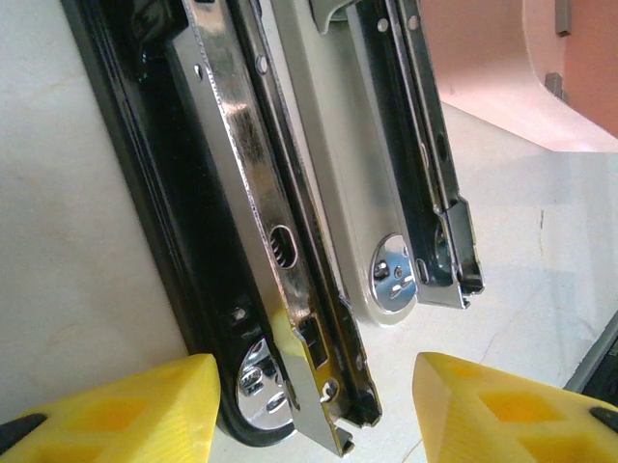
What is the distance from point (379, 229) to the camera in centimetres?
13.1

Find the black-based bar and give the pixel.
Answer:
(175, 241)

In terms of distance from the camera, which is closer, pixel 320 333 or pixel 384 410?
pixel 320 333

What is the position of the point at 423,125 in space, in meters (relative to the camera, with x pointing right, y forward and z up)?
(0.032, 0.107, 0.030)

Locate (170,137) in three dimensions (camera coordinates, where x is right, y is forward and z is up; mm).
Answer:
(-31, 85, 21)

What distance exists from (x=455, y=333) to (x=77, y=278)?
16.2 cm

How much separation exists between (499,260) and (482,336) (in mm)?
43

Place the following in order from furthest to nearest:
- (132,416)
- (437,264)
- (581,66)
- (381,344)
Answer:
(581,66)
(381,344)
(437,264)
(132,416)

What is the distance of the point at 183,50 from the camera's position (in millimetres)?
72

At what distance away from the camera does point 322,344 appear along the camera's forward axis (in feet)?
0.293

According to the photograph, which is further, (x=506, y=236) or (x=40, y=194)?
(x=506, y=236)

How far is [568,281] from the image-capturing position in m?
0.284

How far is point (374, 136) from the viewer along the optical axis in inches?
4.77

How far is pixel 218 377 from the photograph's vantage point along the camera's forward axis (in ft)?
0.313

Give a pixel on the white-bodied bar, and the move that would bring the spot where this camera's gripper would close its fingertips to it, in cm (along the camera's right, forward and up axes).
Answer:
[323, 165], offset (0.3, 2.8, 5.6)

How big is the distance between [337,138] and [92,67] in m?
0.067

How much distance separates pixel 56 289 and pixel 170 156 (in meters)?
0.037

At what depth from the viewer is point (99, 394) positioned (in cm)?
7.1

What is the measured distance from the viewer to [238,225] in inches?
3.21
